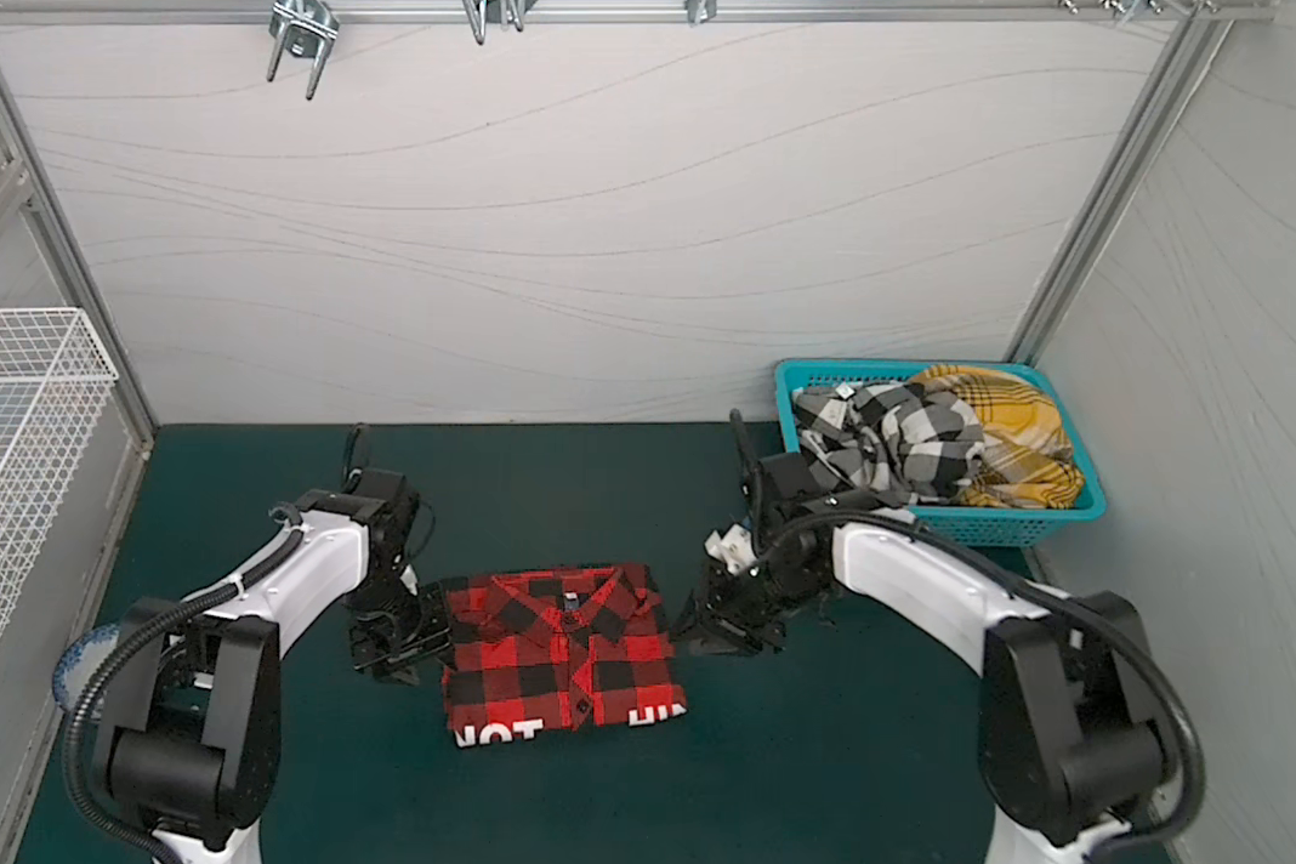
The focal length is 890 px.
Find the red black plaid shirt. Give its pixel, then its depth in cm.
(526, 653), 95.7 cm
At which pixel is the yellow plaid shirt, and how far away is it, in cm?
(1027, 459), 106.9 cm
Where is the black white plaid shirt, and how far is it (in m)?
(937, 439), 1.067 m
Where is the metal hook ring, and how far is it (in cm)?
(702, 9), 80.5 cm
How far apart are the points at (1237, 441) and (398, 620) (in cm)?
81.4
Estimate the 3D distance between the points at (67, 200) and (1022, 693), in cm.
105.9
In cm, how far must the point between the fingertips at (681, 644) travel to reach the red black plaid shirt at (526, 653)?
16.6
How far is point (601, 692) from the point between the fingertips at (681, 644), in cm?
9.8
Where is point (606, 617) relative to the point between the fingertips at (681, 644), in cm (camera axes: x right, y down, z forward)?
-7.4, -2.1, 6.9
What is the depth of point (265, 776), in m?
0.54
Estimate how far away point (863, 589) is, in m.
0.68
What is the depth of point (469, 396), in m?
1.20
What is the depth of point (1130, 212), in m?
1.00
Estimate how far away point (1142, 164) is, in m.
0.96
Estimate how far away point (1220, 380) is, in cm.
87.3
